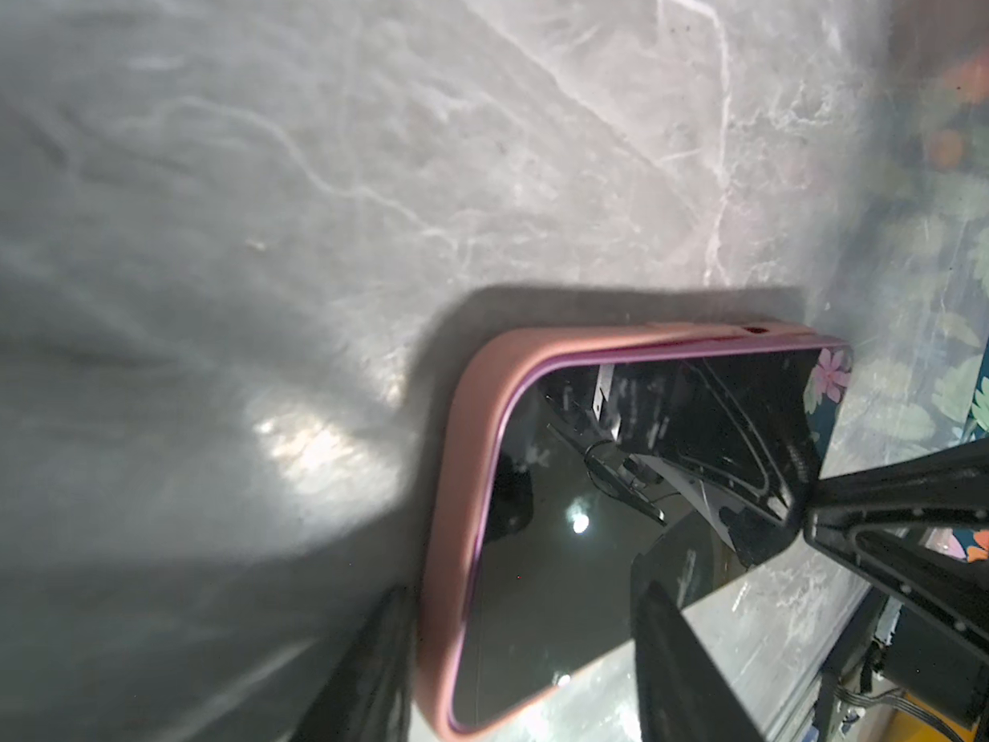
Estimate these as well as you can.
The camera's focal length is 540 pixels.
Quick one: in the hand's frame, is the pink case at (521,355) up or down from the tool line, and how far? 1.7 inches up
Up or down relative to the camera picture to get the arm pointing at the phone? Up
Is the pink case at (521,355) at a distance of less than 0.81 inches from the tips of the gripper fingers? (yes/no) No
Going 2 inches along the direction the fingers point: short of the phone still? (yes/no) No
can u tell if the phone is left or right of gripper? Right
